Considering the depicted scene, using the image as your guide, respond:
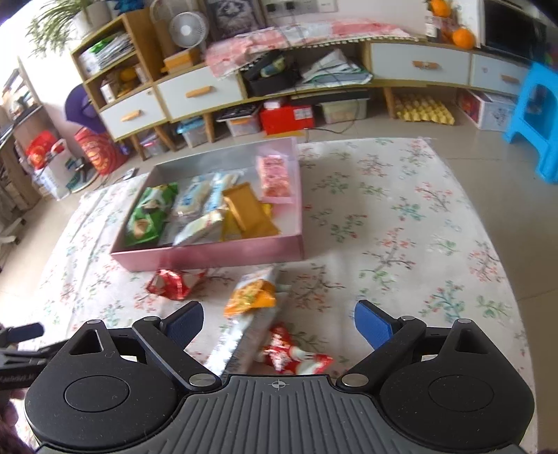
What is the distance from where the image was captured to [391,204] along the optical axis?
30.8 cm

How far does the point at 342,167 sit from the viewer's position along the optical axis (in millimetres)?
369

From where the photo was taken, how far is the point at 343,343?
21.8 centimetres

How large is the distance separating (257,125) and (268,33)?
1.436ft

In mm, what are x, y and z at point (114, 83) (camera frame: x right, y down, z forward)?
(-831, -794, 937)

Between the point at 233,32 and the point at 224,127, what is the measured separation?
503mm

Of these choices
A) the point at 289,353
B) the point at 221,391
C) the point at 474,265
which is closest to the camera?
the point at 221,391

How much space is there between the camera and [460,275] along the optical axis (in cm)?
22.4

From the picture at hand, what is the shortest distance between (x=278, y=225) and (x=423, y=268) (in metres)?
0.179

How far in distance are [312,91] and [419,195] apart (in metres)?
0.840

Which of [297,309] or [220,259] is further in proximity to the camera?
[220,259]

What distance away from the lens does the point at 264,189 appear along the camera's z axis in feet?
1.089

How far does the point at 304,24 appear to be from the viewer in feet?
2.526

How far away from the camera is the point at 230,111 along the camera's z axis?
105.8cm

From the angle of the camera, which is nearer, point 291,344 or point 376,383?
point 376,383

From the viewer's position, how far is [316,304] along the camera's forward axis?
24.9cm

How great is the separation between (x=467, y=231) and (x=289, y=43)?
0.923 meters

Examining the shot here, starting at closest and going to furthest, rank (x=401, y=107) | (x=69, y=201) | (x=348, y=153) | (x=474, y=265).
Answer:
(x=474, y=265) < (x=348, y=153) < (x=401, y=107) < (x=69, y=201)

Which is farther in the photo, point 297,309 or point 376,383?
point 297,309

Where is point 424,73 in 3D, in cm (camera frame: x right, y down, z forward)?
(59.7, -68.8, 78.7)

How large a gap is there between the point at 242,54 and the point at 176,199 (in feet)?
2.579

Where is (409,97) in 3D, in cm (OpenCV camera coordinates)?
(63.8, -70.4, 102.9)

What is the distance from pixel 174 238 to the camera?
0.320m
